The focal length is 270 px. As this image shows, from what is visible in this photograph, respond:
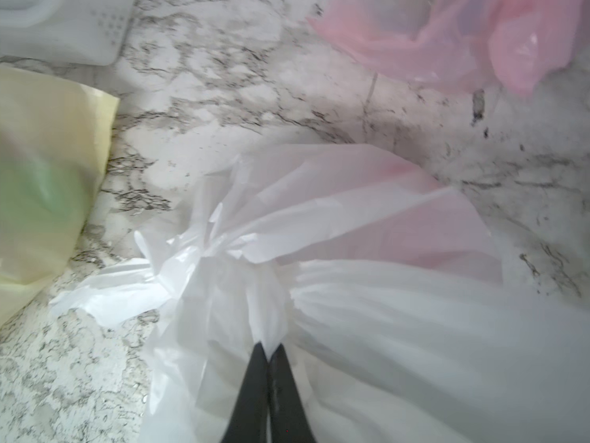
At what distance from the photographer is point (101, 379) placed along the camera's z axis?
0.820ft

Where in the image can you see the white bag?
(413, 350)

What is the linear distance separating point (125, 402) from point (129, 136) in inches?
10.28

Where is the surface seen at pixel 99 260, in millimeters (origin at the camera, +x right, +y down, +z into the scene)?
(-212, 40, 270)

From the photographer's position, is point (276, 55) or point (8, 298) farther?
point (276, 55)

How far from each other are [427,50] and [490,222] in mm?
148

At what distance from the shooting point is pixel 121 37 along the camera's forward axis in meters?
0.288

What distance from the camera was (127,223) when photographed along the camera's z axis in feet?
0.903

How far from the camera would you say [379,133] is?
0.271m

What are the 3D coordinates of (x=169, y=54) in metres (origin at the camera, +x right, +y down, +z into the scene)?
(-0.154, -0.190, 0.303)

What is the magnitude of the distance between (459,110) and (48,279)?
0.431 m

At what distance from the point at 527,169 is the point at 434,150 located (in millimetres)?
79

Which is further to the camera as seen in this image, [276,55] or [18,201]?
[276,55]

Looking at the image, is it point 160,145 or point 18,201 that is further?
point 160,145

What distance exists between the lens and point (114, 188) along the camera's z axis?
283 mm

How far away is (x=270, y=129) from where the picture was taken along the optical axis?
28.2 cm

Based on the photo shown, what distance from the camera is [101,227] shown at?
0.906ft

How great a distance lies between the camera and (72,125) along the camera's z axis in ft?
0.806
